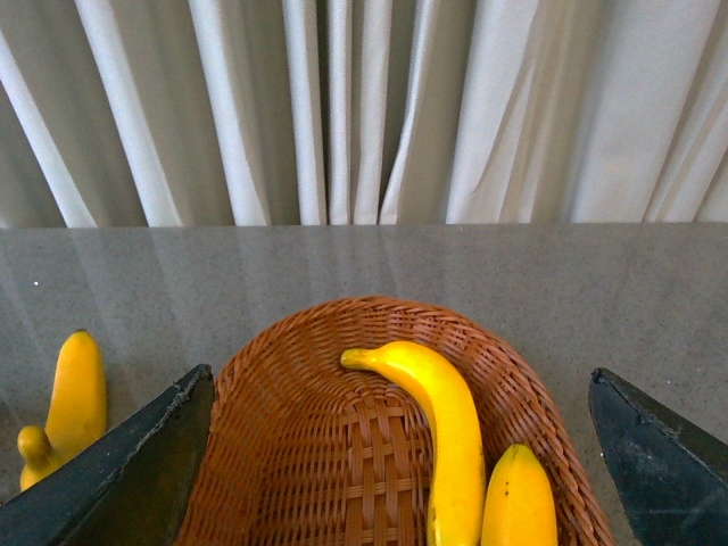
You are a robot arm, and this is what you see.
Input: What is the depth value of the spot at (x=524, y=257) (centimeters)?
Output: About 57.2 centimeters
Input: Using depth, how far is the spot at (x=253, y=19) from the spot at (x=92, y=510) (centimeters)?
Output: About 58.3 centimeters
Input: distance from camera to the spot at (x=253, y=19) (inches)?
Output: About 20.8 inches
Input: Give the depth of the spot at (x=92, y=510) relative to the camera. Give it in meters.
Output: About 0.061 meters
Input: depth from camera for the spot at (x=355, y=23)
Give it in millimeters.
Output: About 494 millimeters
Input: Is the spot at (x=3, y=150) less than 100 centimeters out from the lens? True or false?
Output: True
